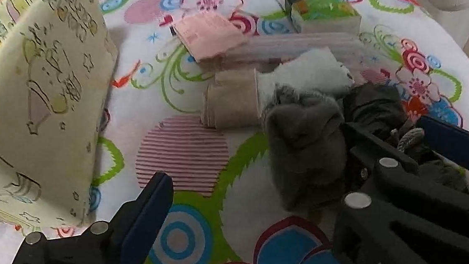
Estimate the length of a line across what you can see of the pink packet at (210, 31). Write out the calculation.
True size ≈ 4.0 cm
Opposite edges: (183, 44), (232, 22)
Size in pixels = √((232 - 183)² + (44 - 22)²) = 54 px
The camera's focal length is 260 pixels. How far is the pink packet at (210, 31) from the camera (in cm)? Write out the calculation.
Depth = focal length × true size / size in pixels = 260 × 4.0 / 54 = 19.3 cm
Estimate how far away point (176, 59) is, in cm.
19.5
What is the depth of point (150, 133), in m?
0.154
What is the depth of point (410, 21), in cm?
22.7
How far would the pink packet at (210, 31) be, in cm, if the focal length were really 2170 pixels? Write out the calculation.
Depth = focal length × true size / size in pixels = 2170 × 4.0 / 54 = 160.7 cm
